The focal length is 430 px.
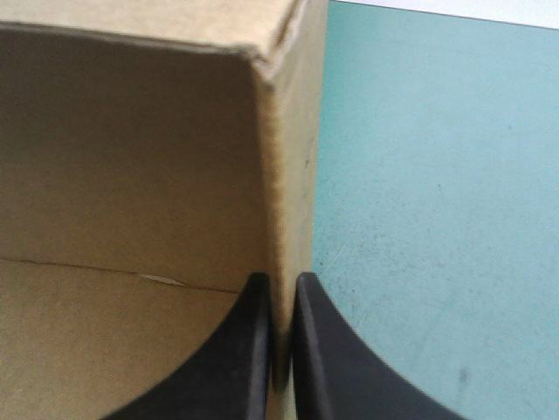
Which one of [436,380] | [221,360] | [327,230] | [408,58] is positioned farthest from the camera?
[408,58]

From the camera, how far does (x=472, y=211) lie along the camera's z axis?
34.1cm

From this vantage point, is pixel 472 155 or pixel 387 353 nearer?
pixel 387 353

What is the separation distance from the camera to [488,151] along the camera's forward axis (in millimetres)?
367

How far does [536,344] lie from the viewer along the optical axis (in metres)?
0.288

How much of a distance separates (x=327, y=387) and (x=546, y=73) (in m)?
0.437

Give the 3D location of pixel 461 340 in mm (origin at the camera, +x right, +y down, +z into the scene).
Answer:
(124, 102, 295)

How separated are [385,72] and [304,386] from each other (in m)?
0.389

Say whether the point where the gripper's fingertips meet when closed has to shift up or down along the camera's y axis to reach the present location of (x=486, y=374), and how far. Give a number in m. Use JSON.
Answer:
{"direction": "down", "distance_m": 0.088}

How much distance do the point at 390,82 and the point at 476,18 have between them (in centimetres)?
12.9

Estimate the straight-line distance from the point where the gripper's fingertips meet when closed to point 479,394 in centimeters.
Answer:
22.4

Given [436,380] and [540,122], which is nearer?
[436,380]

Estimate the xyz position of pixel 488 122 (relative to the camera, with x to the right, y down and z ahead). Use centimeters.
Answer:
(18.5, -6.0, 38.3)

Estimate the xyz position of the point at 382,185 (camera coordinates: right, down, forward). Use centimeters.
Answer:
(8.7, -0.3, 36.1)

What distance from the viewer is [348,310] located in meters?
0.313

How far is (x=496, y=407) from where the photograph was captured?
0.897 ft

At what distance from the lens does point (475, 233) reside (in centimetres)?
33.2

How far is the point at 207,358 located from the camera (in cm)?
7.7

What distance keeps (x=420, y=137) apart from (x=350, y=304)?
163 millimetres

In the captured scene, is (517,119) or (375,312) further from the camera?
(517,119)

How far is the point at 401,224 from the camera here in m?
0.342

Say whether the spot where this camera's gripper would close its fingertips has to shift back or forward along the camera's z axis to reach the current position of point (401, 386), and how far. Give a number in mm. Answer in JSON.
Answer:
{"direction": "back", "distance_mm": 53}

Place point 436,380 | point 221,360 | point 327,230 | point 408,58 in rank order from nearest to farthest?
point 221,360 < point 436,380 < point 327,230 < point 408,58

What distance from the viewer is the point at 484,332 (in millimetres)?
296

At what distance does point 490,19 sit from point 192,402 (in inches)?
19.61

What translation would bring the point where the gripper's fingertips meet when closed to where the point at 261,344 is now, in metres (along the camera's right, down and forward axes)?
(-0.005, -0.002, -0.039)

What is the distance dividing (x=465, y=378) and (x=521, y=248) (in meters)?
0.106
